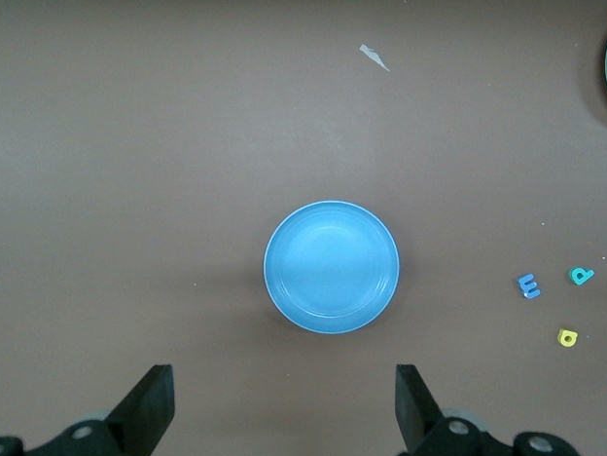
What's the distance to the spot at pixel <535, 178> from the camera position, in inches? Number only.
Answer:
22.0
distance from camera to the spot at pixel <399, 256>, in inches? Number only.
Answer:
22.6
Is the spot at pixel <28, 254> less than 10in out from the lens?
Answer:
Nope
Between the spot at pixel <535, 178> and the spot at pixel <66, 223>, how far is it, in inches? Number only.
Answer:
28.2
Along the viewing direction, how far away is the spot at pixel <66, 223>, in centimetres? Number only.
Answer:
57.8
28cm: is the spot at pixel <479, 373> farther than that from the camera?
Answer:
Yep
